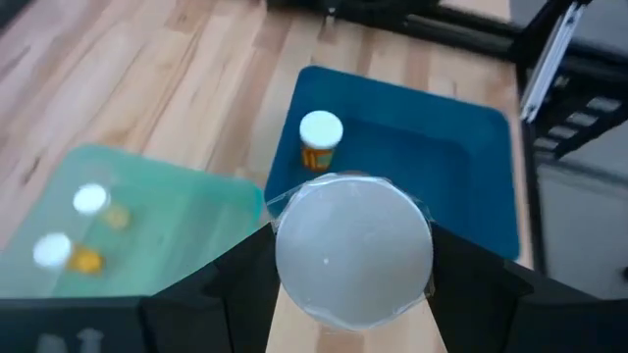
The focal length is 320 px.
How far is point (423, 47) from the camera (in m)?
0.513
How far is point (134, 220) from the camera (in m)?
0.338
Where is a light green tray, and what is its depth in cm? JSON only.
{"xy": [194, 209], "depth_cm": 35.0}
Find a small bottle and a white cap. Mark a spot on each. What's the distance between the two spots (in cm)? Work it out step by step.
Small bottle: at (92, 202), depth ≈ 27.6 cm
White cap: at (321, 126), depth ≈ 33.7 cm
Difference in the image plane ≈ 21.6 cm
Depth difference = 33.7 − 27.6 = 6.1 cm
Distance = √(difference in the image plane² + depth difference²) = √(21.6² + 6.1²) = 22.4 cm
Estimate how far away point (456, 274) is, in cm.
7.6
